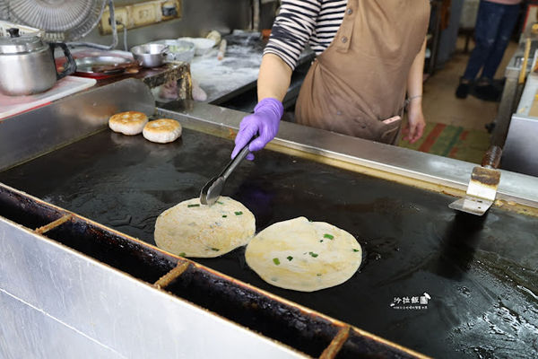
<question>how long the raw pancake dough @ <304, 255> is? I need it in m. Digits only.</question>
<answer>0.22</answer>
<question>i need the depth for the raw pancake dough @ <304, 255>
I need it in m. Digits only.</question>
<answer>1.28</answer>
